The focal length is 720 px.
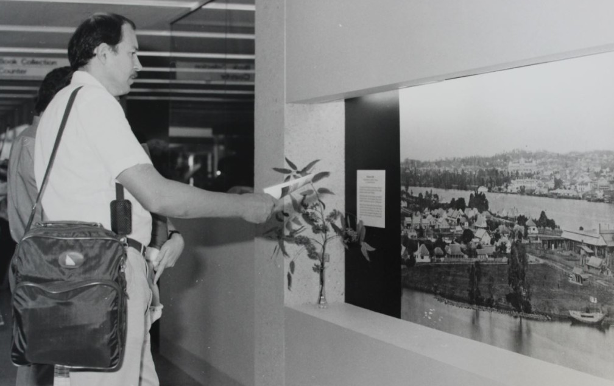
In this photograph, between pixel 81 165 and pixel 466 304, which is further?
pixel 466 304

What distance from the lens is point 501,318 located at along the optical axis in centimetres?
255

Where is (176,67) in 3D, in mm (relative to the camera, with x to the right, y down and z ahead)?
(-1174, -1130, 6433)

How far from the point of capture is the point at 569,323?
2.26m

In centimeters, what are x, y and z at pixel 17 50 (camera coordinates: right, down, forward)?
(-309, -152, 765)

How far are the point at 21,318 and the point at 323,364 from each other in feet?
5.19

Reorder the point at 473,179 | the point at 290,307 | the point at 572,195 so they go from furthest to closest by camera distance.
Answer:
the point at 290,307 > the point at 473,179 > the point at 572,195

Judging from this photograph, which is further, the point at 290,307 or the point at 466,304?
the point at 290,307

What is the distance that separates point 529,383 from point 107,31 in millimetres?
1668

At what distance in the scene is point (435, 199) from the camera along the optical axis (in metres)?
2.88

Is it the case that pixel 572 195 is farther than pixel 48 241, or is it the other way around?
pixel 572 195

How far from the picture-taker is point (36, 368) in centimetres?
281

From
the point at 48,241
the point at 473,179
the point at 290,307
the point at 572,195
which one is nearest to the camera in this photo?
the point at 48,241

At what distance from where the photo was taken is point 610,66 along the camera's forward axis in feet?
6.85

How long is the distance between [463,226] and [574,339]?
2.11 ft

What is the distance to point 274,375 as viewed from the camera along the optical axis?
11.8 ft

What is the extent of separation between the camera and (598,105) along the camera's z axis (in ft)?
7.00

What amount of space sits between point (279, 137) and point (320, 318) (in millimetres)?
907

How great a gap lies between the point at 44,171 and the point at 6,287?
8.61 meters

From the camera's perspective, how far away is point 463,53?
2.30m

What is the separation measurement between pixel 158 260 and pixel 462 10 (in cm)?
127

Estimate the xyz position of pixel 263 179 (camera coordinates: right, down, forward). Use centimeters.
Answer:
(-23, -7, 373)

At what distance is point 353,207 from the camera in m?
3.43
